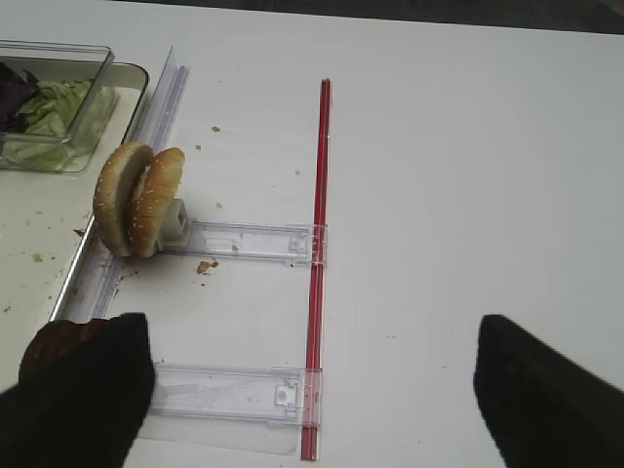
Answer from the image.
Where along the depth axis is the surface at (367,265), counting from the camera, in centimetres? 40.1 cm
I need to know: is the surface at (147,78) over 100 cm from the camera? No
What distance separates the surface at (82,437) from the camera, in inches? 3.5 in
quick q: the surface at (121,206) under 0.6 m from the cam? Yes
